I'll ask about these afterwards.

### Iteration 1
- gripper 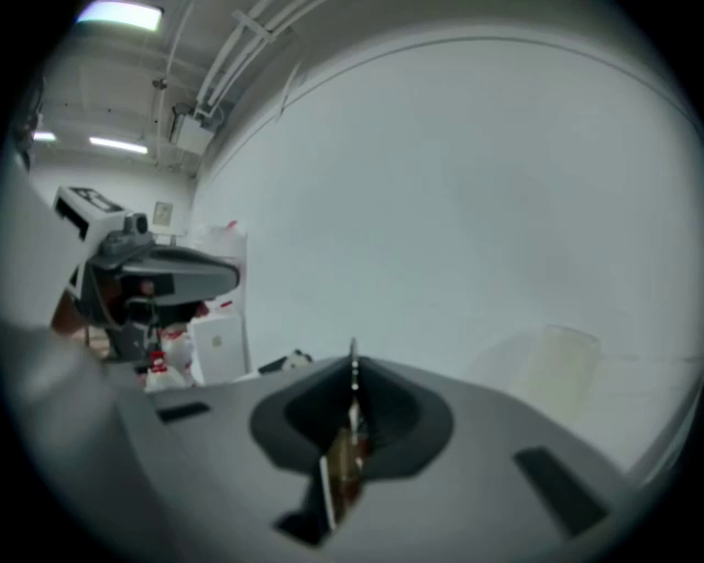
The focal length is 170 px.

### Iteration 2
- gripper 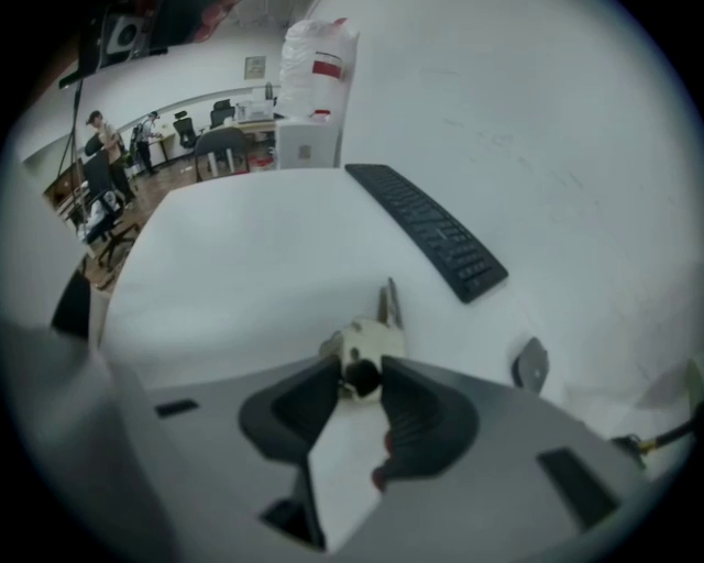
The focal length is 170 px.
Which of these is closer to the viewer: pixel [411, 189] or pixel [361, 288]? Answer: pixel [361, 288]
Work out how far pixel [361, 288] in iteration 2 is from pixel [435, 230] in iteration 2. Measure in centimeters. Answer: 17.3
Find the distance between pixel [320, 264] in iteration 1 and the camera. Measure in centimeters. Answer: 53.3
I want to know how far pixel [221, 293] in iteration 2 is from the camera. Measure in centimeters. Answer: 15.0
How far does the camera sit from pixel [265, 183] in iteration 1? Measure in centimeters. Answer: 76.3
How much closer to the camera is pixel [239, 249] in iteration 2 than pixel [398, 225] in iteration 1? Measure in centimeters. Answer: 21.0
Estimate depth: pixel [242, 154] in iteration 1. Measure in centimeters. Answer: 105.1
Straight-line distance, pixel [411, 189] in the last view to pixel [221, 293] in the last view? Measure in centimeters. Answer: 40.7
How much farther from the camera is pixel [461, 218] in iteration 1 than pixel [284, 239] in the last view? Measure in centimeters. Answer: 11.0
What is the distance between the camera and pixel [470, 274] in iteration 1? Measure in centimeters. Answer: 31.5
